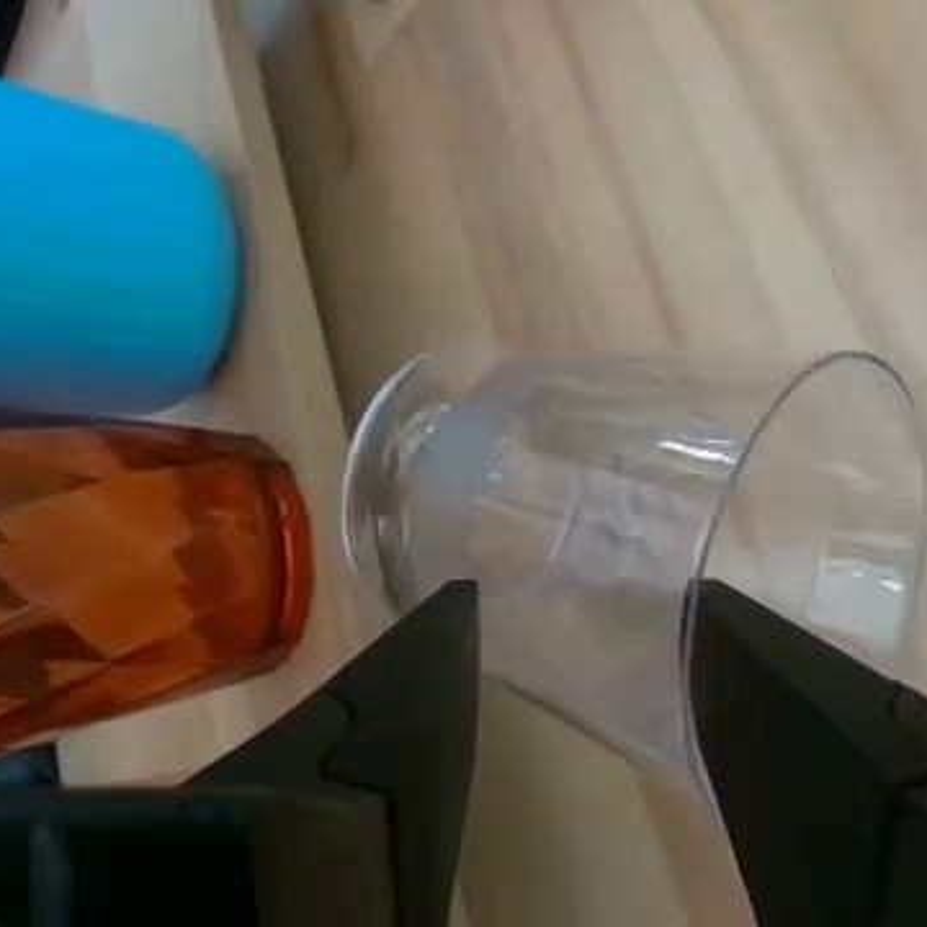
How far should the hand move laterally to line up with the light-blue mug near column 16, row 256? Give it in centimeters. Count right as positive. -12.3
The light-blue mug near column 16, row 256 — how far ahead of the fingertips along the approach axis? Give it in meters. 0.097
